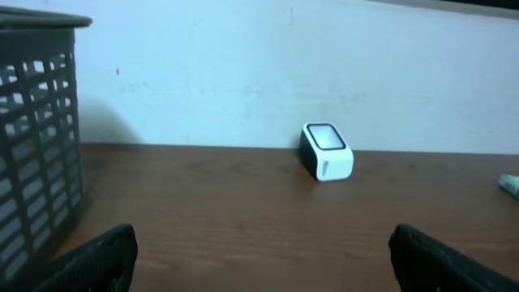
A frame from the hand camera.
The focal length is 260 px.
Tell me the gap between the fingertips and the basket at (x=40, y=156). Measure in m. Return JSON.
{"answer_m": 0.287}
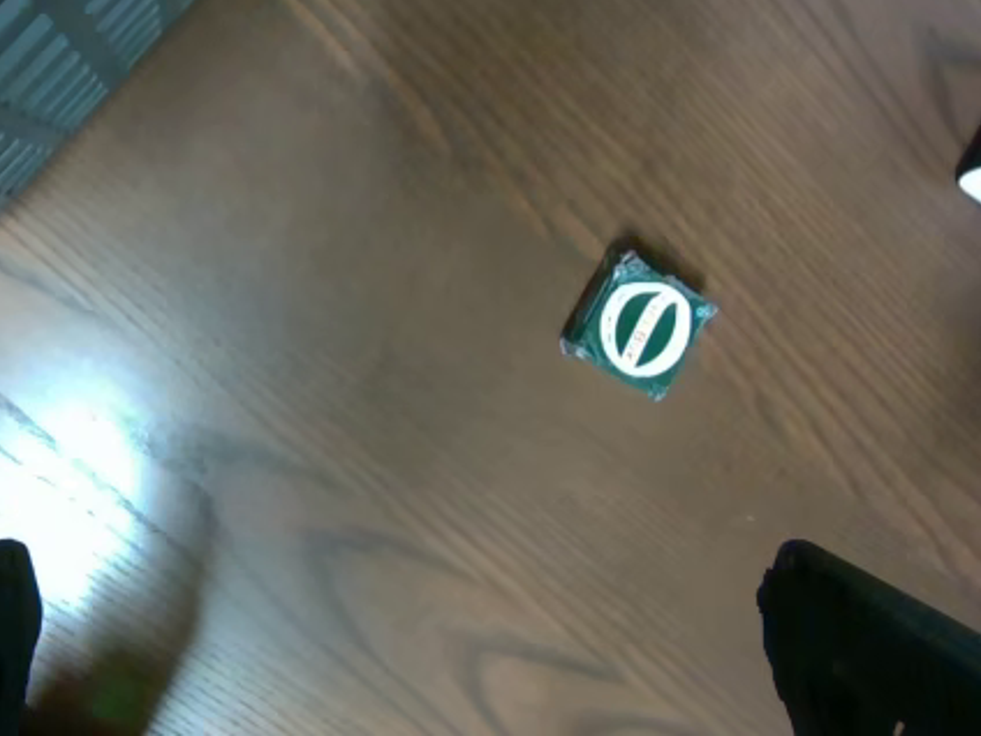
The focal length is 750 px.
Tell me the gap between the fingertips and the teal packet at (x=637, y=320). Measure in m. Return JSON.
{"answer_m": 0.346}
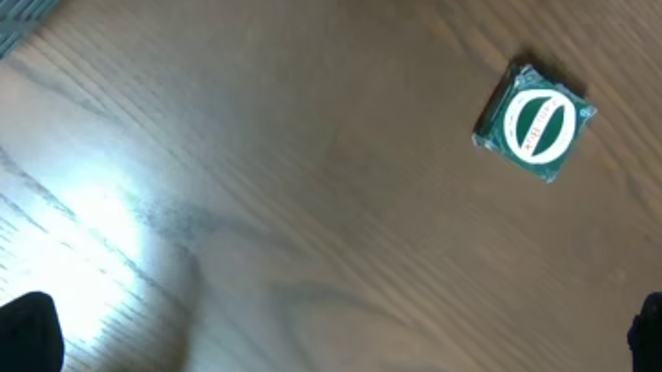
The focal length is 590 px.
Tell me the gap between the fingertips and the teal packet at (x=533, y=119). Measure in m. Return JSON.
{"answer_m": 0.346}
